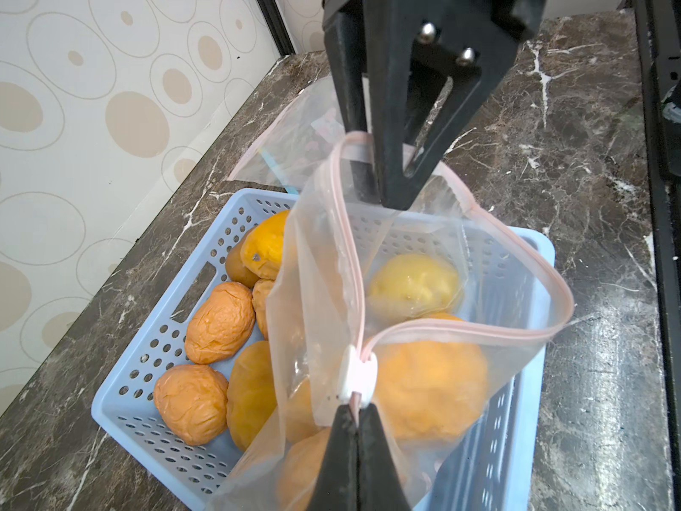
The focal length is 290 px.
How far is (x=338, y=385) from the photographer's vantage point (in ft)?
0.31

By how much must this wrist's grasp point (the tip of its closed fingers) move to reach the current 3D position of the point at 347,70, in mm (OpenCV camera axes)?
(-2, -130, 37)

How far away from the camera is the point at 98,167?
510 mm

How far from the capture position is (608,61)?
37.7 centimetres

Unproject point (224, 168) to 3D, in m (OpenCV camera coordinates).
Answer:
(-0.219, -0.155, 0.561)

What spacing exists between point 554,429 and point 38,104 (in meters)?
0.72

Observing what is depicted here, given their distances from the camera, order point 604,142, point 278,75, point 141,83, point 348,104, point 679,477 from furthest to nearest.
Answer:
point 278,75 > point 141,83 > point 604,142 > point 679,477 > point 348,104

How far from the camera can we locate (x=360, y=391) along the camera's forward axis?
3.53 inches

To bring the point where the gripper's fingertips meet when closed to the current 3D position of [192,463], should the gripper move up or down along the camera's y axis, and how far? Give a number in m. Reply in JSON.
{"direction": "down", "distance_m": 0.111}

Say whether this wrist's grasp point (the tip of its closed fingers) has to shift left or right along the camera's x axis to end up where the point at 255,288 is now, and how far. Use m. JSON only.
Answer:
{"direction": "left", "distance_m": 0.098}

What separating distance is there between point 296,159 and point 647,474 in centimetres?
50.5

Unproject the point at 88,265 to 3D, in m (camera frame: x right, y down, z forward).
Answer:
(-0.430, 0.017, 0.517)

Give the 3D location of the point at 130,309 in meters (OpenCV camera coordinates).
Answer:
(-0.313, 0.076, 0.447)

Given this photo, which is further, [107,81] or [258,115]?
[258,115]

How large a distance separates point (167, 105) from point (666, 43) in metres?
0.81

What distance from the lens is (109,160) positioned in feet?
1.71

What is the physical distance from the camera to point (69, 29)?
0.45m

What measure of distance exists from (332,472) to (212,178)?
57.6 cm

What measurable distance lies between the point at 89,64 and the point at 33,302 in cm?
36.0

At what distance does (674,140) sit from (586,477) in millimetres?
326

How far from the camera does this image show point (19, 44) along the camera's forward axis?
0.41 m

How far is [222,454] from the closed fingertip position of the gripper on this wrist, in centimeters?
25.3

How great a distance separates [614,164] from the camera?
0.30m

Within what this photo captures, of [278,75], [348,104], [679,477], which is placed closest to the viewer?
[348,104]

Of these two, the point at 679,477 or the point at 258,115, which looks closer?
the point at 679,477

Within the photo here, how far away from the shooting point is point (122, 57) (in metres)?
0.51

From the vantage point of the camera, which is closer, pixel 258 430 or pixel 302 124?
pixel 258 430
